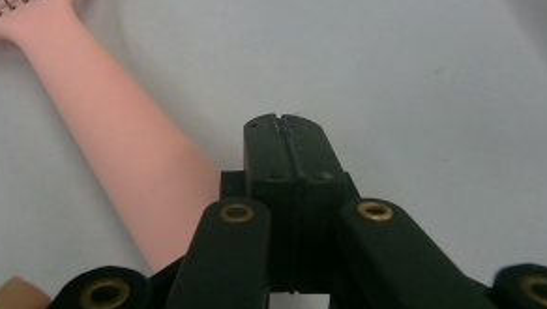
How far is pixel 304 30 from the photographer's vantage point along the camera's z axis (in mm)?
156

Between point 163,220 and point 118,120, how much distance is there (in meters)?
0.040

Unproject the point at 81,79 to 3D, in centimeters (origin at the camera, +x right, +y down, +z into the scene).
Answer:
(-6.2, -2.4, 12.9)

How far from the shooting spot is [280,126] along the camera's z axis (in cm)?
10.5

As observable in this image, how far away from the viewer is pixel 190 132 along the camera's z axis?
0.452ft

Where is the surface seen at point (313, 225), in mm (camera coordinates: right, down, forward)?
(8, 14, 81)

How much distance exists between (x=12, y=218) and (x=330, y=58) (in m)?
0.121

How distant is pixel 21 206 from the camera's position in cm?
12.5

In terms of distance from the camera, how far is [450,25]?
0.160m

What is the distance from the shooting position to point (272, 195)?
81 mm

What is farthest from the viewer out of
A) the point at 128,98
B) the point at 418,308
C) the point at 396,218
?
the point at 128,98

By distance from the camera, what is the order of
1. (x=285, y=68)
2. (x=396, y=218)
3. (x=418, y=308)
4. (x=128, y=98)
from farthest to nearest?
(x=285, y=68)
(x=128, y=98)
(x=396, y=218)
(x=418, y=308)

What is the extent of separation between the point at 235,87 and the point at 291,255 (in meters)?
0.079

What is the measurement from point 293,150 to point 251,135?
1.3 centimetres

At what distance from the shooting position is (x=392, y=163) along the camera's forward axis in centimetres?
13.6

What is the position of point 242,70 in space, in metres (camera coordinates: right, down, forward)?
(-0.011, -0.031, 0.148)

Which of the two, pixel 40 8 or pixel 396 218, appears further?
pixel 40 8

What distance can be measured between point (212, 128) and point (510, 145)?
0.100 meters

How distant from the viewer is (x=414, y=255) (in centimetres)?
6.3

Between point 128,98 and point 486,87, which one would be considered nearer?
point 128,98

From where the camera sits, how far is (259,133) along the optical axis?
3.97 inches

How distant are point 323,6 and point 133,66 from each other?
76 millimetres

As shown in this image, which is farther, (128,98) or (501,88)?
(501,88)
